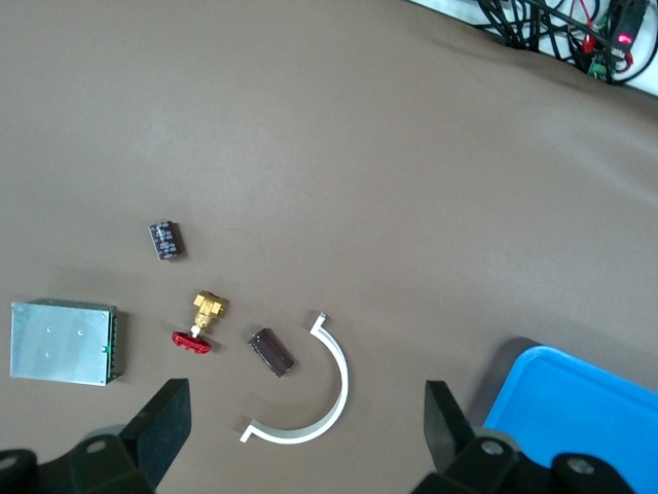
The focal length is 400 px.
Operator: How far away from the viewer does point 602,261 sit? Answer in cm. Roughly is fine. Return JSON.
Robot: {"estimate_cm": 51}
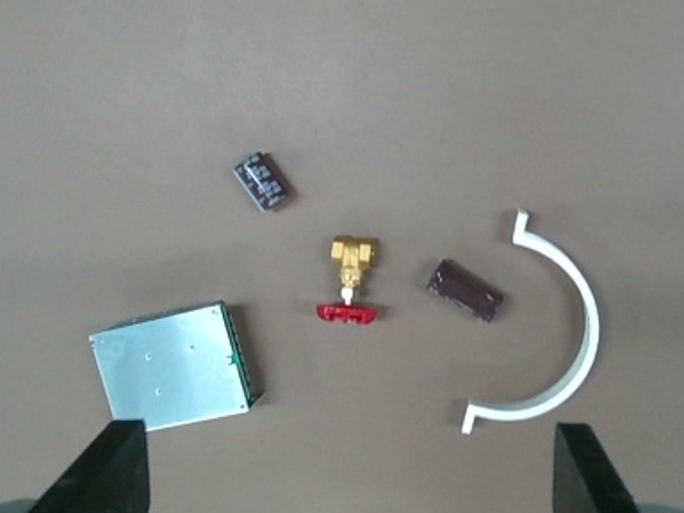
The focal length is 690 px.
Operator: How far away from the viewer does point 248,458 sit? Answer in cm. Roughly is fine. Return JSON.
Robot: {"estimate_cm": 68}
